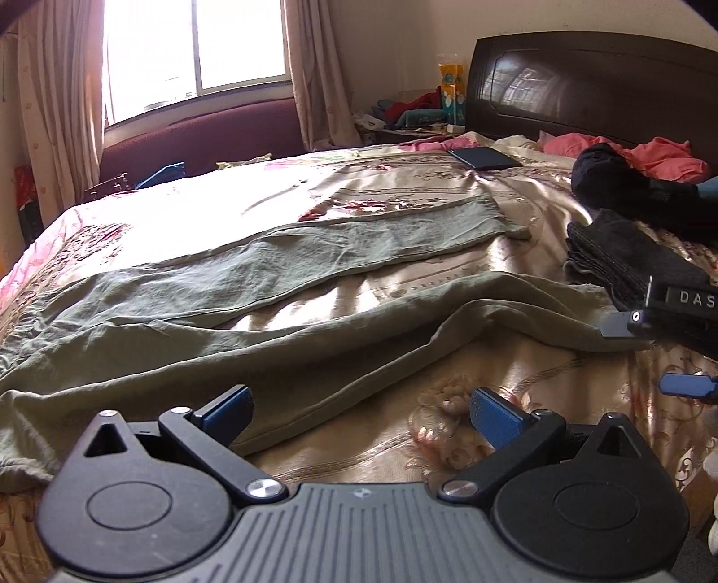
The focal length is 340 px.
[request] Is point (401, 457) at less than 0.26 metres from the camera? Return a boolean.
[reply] true
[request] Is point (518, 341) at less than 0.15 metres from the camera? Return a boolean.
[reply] false
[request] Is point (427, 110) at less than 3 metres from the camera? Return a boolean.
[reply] true
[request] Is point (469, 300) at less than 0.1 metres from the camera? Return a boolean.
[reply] false
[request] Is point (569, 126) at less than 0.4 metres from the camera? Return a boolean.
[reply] false
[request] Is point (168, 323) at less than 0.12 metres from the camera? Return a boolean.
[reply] false
